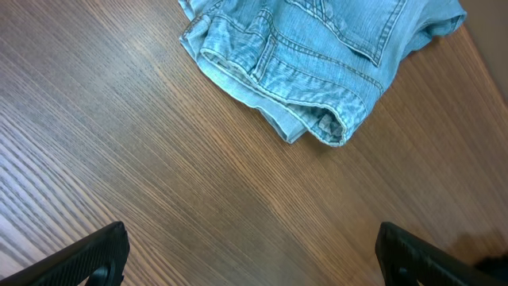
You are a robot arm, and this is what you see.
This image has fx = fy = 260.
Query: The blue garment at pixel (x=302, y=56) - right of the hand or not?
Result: Yes
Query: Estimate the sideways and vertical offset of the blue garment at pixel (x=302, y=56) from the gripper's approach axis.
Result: The in-plane displacement from the gripper axis to the blue garment at pixel (x=302, y=56) amounts to 5.1 cm right and 3.5 cm up.
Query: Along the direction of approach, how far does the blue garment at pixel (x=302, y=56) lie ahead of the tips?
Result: Only counting the approach direction, the blue garment at pixel (x=302, y=56) is forward of the fingertip plane by 21.4 cm.
